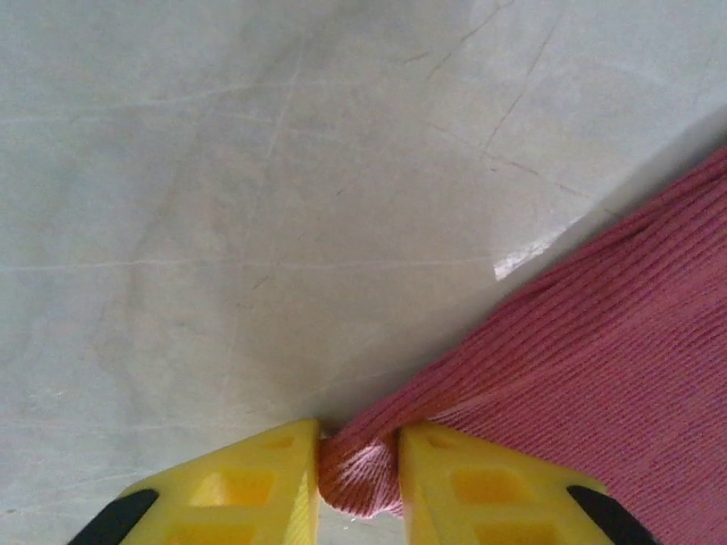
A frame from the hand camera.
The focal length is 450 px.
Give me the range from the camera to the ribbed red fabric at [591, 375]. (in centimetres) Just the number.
8.2
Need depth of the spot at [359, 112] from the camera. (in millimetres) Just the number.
62
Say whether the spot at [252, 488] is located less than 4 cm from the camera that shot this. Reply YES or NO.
NO.
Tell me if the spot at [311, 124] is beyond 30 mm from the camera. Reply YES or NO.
YES.
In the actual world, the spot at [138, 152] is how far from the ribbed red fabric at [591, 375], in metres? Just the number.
0.086
